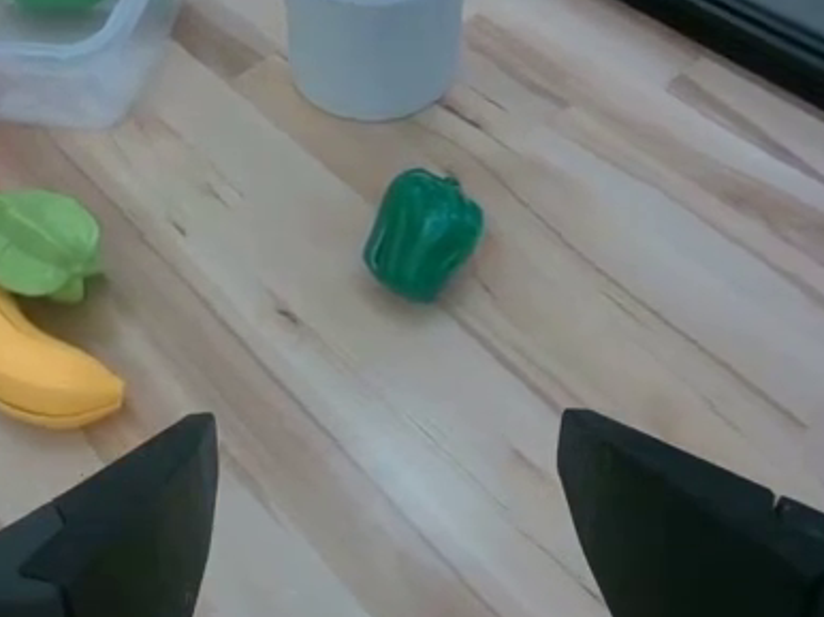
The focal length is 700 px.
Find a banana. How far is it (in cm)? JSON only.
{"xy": [30, 374], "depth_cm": 27.6}
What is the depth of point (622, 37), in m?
0.41
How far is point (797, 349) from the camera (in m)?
0.30
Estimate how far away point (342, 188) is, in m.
0.36
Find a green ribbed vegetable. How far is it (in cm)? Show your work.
Pixel: (430, 220)
Edge pixels: (395, 292), (452, 177)
Span in pixels = √((452 − 395)² + (292 − 177)²) = 128 px
Physical span ≈ 5.6 cm
Distance from the camera = focal length × physical span ÷ span in pixels = 700 × 5.6 ÷ 128 = 30.6 cm
